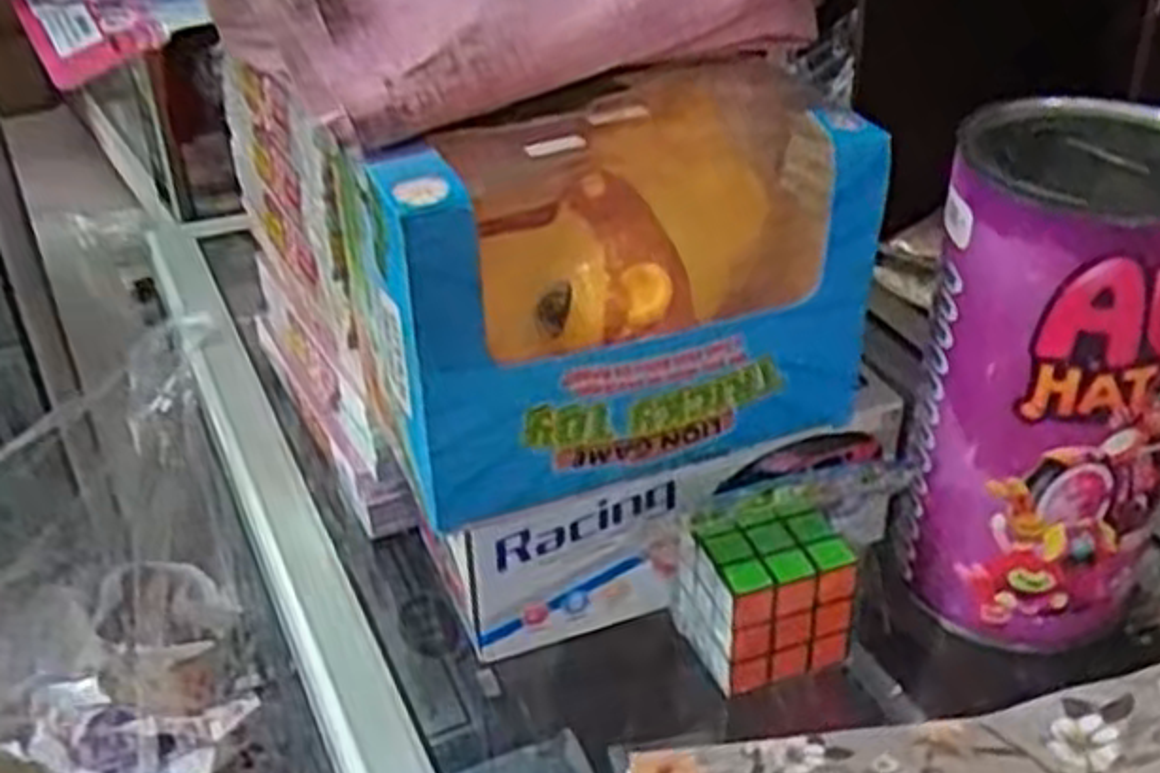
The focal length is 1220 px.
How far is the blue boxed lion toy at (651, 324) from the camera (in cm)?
44.2
